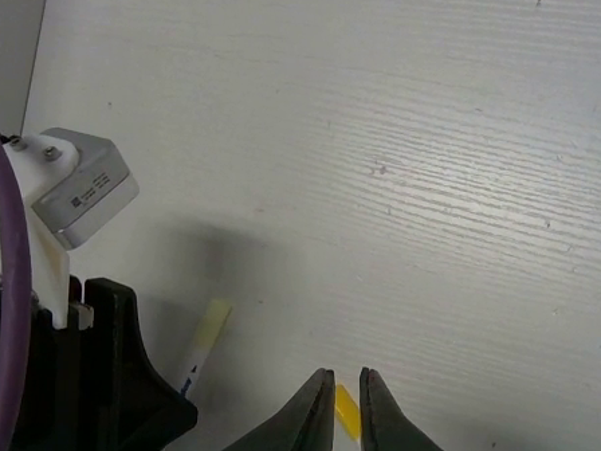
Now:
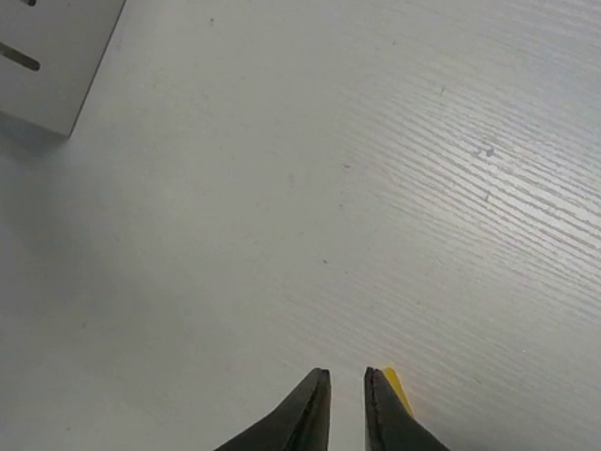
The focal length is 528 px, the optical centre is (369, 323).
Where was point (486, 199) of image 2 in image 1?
[389, 212]
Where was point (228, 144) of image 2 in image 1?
[150, 213]
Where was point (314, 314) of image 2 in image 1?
[261, 351]
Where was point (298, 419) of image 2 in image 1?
on the gripper
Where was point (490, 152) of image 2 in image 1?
[383, 170]
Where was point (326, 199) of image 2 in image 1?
[248, 244]
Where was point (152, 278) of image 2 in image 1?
hidden
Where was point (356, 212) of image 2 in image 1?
[277, 250]
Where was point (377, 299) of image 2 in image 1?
[314, 325]
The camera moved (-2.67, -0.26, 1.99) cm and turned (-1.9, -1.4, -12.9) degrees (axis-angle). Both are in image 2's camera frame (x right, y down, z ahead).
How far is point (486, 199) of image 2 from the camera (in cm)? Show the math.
Same point in image 1: (389, 212)
Lens distortion: small
Without the rotation = (389, 212) rotated by (1.9, 1.4, 12.9) degrees = (429, 202)
Disparity in x = 429 - 486 = -57 px
Pixels from centre = 429 - 369 = 60 px
Depth = (focal length * move right - pixels from centre * move ahead) / disparity = (528 * (-2.67) - 60 * 1.99) / (-57) = (-1409.76 - 119.4) / (-57) = -1529.16 / (-57) = 26.8 cm
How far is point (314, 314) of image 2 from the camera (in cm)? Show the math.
Same point in image 1: (261, 351)
Lens distortion: small
Without the rotation = (261, 351) rotated by (1.9, 1.4, 12.9) degrees = (273, 310)
Disparity in x = 273 - 314 = -41 px
Pixels from centre = 273 - 369 = -96 px
Depth = (focal length * move right - pixels from centre * move ahead) / disparity = (528 * (-2.67) - (-96) * 1.99) / (-41) = (-1409.76 - (-191.04)) / (-41) = -1218.72 / (-41) = 29.7 cm
